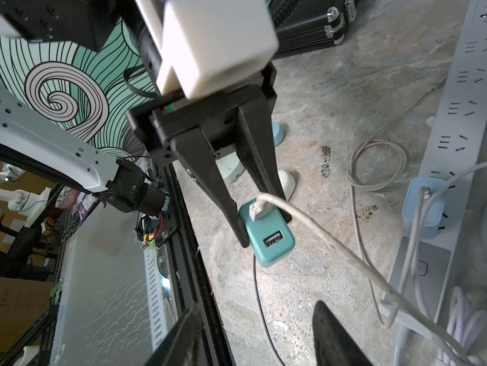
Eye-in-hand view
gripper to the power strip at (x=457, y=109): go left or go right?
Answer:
right
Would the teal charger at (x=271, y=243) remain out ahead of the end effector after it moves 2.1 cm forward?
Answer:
yes
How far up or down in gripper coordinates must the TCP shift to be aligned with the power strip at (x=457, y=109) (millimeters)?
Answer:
up 55 mm
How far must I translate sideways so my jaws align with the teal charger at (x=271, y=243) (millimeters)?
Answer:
right 12 mm
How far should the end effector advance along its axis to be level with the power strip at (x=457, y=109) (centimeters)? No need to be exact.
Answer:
20 cm
